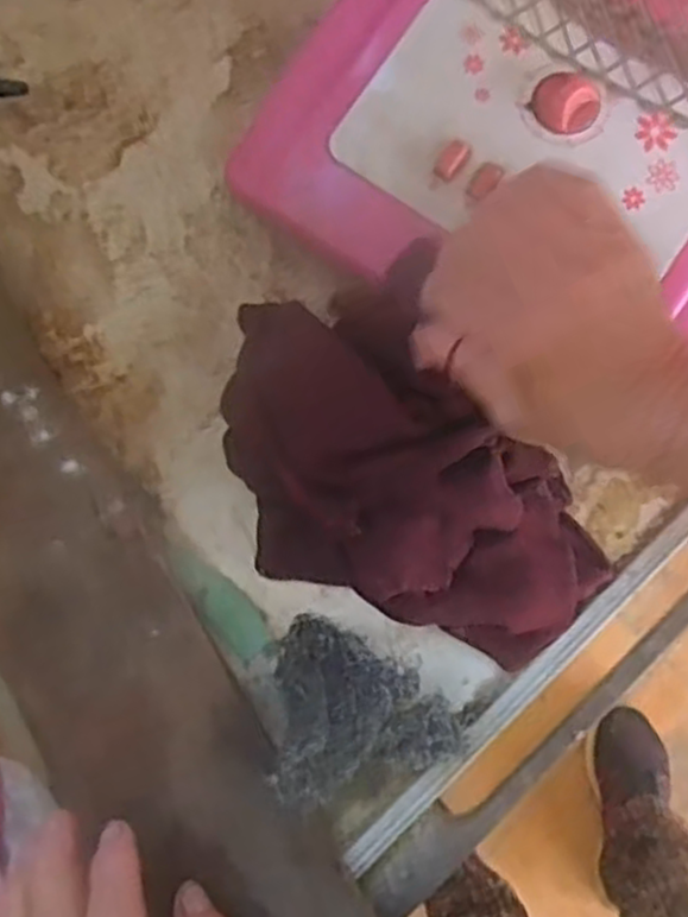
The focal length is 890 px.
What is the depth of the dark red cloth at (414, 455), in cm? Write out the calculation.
Edges: (337, 302), (524, 666)
True size ≈ 18.4 cm
Apparent size = sqrt((524 - 337)^2 + (666 - 302)^2) = 409 px
Distance from the camera = focal length * true size / apparent size = 890 * 18.4 / 409 = 40.0 cm
